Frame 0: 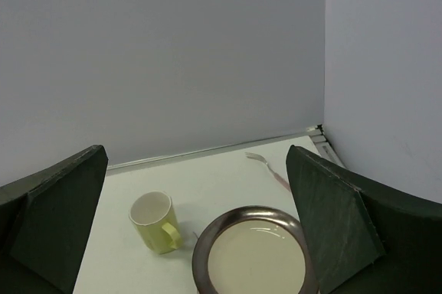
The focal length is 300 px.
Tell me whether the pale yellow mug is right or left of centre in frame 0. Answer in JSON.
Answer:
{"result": "left"}
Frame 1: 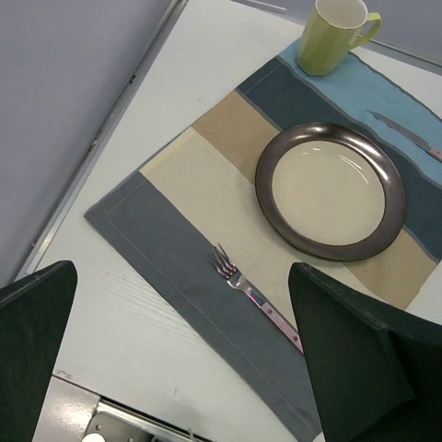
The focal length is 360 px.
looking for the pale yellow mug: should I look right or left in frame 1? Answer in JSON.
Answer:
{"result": "right"}
